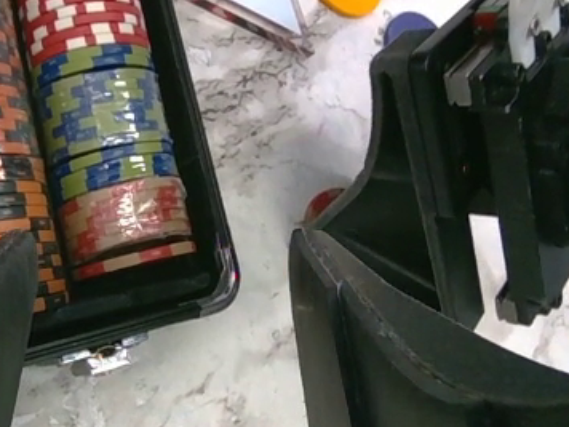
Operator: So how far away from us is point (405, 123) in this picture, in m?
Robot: 0.191 metres
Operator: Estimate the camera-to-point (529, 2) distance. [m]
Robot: 0.181 metres
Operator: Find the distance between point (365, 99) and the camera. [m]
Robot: 0.333 metres
